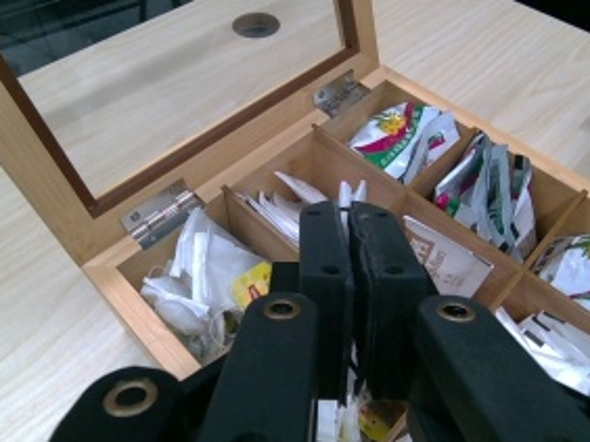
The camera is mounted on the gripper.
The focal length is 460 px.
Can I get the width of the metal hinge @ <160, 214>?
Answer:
2 cm
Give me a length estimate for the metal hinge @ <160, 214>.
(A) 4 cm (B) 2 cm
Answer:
(A) 4 cm
